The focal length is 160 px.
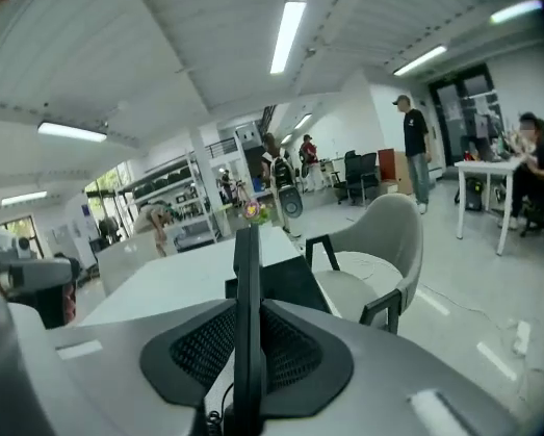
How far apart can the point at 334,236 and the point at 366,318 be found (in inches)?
18.86

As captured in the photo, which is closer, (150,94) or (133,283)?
(133,283)

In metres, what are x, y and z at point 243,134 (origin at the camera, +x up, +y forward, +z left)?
(4.599, 8.053, 1.451)

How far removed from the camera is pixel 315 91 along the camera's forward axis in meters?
3.25

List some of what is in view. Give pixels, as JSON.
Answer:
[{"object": "black handset", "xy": [247, 298]}]

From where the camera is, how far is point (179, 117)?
2886mm

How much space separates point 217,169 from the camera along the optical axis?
8.56 meters

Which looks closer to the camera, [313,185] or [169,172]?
[169,172]

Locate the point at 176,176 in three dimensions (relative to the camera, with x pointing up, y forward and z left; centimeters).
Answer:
(89.7, 288.5, 197.6)

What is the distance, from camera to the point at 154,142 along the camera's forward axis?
3.02 metres

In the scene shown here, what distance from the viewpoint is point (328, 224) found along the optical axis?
277.3 centimetres

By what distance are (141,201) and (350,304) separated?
404.4 centimetres

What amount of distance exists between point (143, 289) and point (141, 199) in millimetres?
3443

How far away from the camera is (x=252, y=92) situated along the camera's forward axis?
2972mm

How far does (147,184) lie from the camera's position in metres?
2.83

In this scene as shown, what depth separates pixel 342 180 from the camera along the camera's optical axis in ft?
13.24

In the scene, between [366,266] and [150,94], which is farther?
[150,94]

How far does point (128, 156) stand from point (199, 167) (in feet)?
6.91
